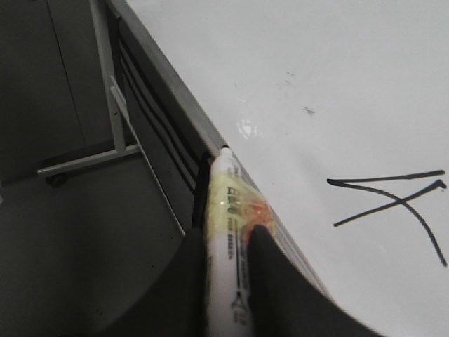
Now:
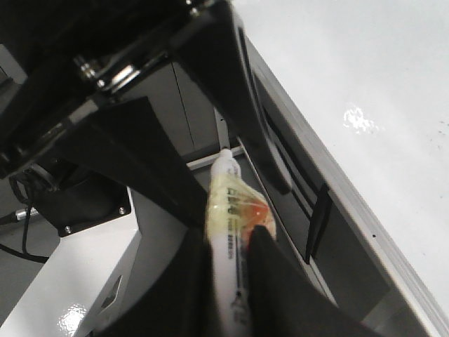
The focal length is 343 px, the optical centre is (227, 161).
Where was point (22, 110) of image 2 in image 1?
moved
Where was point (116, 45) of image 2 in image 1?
moved
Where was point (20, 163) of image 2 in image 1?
moved
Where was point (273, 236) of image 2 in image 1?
on the gripper
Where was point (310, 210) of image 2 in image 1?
[193, 183]
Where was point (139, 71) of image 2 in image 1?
moved
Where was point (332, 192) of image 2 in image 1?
[203, 141]
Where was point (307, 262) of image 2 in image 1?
hidden
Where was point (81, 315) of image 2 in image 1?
out of view
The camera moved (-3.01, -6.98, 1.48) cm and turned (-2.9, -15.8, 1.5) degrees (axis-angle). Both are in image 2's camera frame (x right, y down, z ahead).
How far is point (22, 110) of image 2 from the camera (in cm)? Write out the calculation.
In image 1: it moved, so can't triangulate
Depth by eye ≈ 14.1 cm
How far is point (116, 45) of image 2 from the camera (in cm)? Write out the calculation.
In image 1: it moved, so can't triangulate
Depth by eye ≈ 12.9 cm
